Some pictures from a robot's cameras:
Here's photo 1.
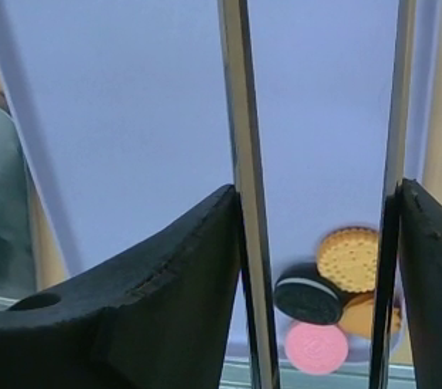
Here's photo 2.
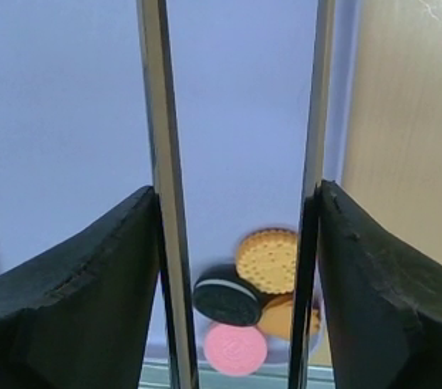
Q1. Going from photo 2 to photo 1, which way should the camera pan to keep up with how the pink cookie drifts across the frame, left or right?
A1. right

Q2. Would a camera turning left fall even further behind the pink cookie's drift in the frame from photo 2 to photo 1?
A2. yes

